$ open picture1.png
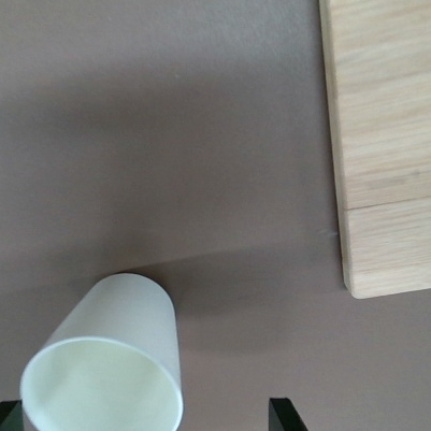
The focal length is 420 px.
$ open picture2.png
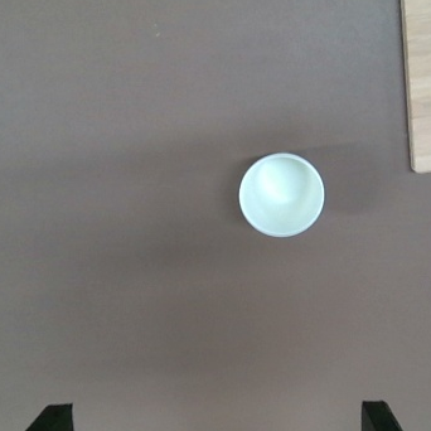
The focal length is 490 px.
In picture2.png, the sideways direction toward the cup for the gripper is right.
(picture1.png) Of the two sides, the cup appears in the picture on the left.
